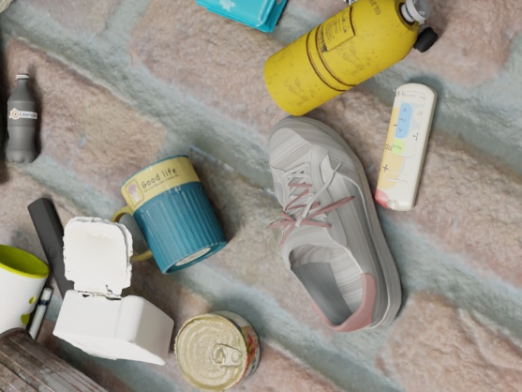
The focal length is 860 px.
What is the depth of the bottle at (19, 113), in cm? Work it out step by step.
Edge pixels: (24, 73), (20, 164)
Physical size across the view ~ 11.2 cm
Apparent size = sqrt((24 - 20)**2 + (164 - 73)**2) = 91 px
Depth = focal length * physical size / apparent size = 860 * 11.2 / 91 = 105.8 cm
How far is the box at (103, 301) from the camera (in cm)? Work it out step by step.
Edge pixels: (113, 222), (113, 359)
Physical size across the view ~ 14.9 cm
Apparent size = 359 - 222 = 137 px
Depth = focal length * physical size / apparent size = 860 * 14.9 / 137 = 93.5 cm
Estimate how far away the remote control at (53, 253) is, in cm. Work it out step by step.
Edge pixels: (38, 198), (70, 290)
Physical size across the view ~ 11.8 cm
Apparent size = sqrt((70 - 38)**2 + (290 - 198)**2) = 97 px
Depth = focal length * physical size / apparent size = 860 * 11.8 / 97 = 104.6 cm
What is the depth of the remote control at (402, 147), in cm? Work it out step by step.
Edge pixels: (419, 83), (392, 209)
Physical size across the view ~ 12.7 cm
Apparent size = sqrt((419 - 392)**2 + (209 - 83)**2) = 129 px
Depth = focal length * physical size / apparent size = 860 * 12.7 / 129 = 84.7 cm
